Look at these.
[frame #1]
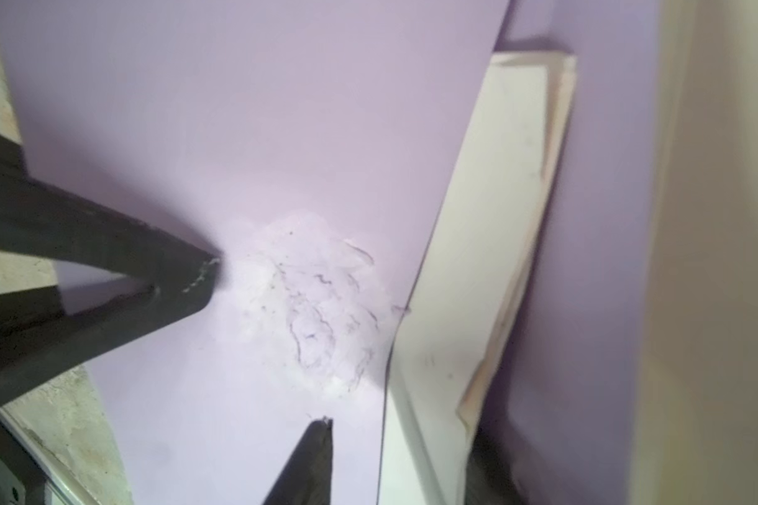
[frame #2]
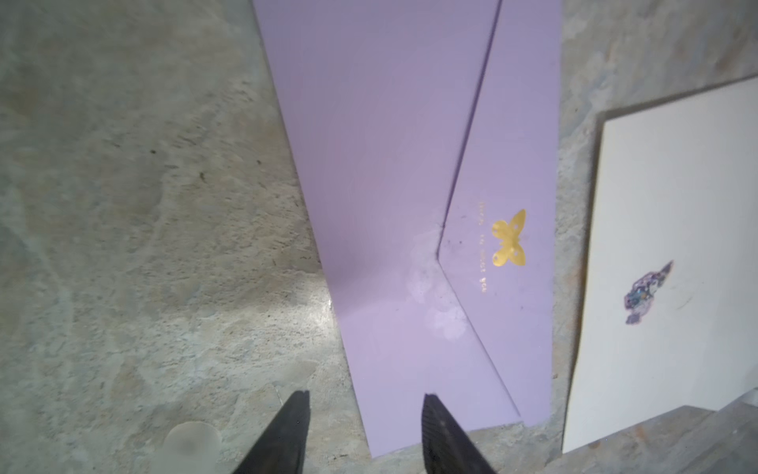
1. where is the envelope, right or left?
right
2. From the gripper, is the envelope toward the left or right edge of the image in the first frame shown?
left
